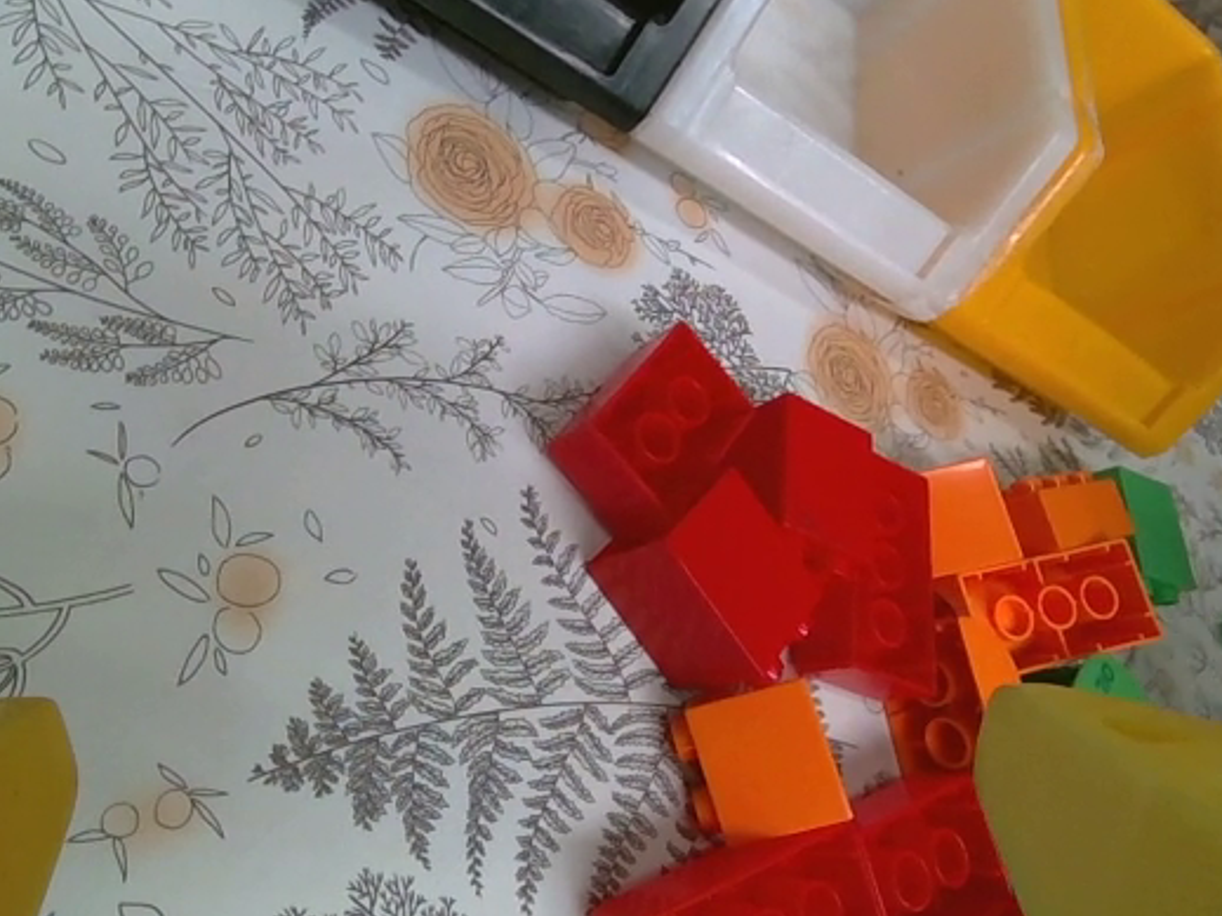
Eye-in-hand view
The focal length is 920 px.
measured depth of the green block at (1161, 549) (centimeters) = 30.7
the small red two-stud plastic brick at (648, 443) grasp width (centimeters) = 3.5
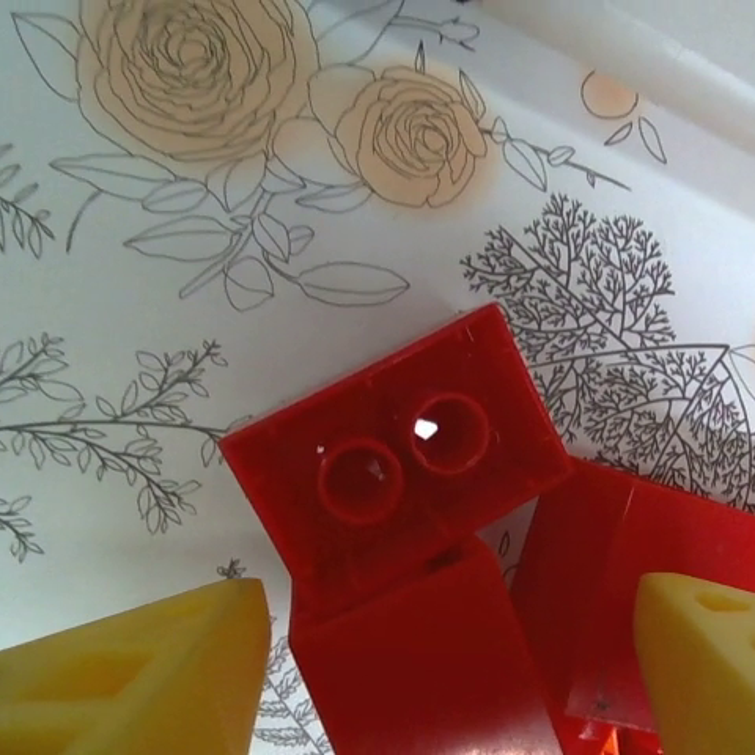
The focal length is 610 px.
measured depth of the red lego at (365, 478) (centimeters) = 9.8
the red lego at (365, 478) grasp width (centimeters) = 3.0
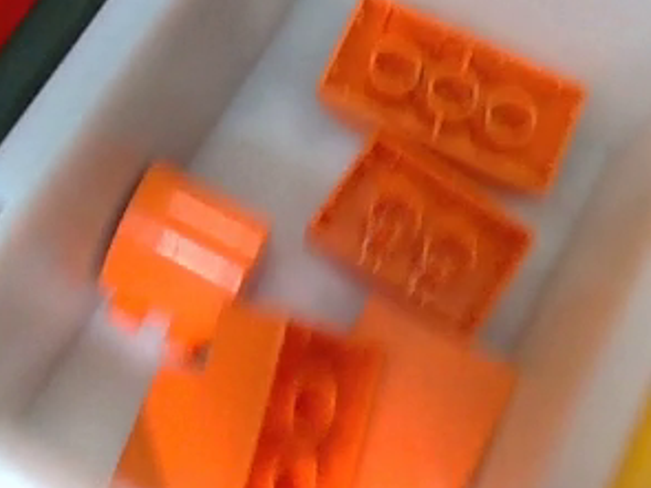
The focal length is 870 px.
measured depth of the orange brick at (409, 73) (centimeters) = 22.0
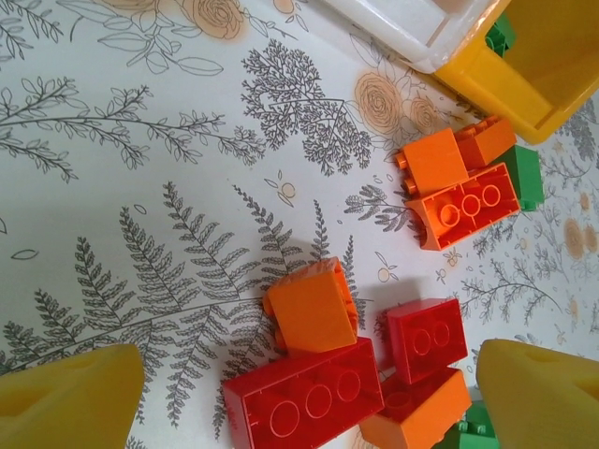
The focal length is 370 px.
measured depth of the orange block at (311, 303) (centimeters) = 14.8
